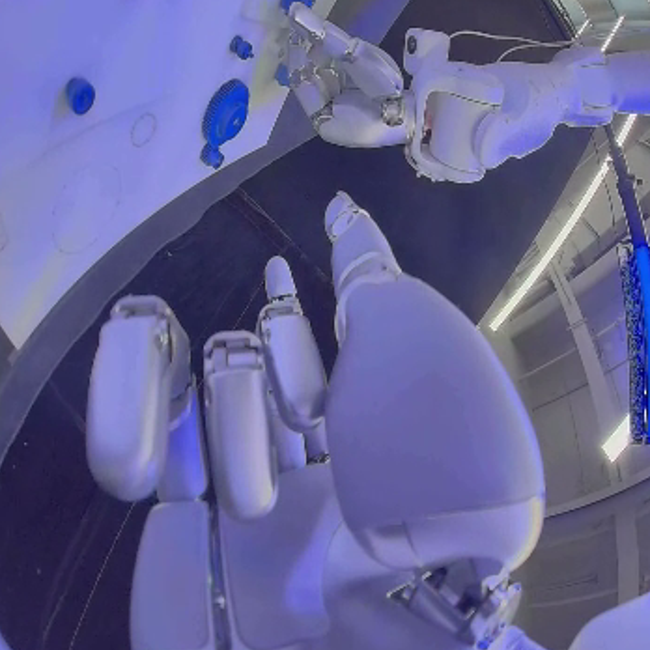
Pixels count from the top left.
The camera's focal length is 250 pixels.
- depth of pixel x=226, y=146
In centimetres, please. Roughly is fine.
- 28 centimetres, roughly.
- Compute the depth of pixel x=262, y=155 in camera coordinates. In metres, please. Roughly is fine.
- Somewhere near 0.40 metres.
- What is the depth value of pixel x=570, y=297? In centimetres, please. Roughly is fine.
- Its depth is about 180 centimetres.
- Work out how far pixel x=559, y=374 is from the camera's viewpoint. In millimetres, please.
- The depth is 1914 millimetres.
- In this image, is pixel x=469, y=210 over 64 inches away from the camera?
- no
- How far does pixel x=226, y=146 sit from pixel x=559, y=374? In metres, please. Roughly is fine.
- Roughly 3.12 metres.
